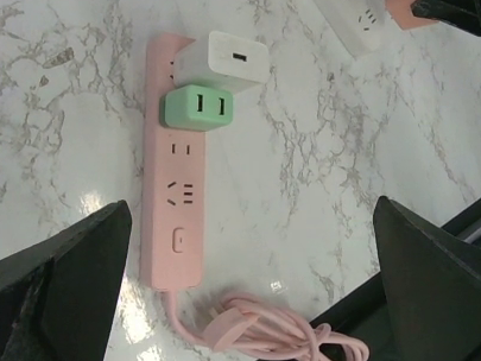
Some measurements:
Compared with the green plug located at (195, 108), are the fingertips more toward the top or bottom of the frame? bottom
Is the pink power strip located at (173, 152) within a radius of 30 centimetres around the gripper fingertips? yes
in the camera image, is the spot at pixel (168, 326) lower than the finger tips yes
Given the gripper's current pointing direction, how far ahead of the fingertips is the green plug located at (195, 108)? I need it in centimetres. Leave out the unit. 15.4
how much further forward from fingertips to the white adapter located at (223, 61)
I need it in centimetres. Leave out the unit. 18.4
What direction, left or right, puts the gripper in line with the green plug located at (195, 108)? left
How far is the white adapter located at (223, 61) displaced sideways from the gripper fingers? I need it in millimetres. left: 21
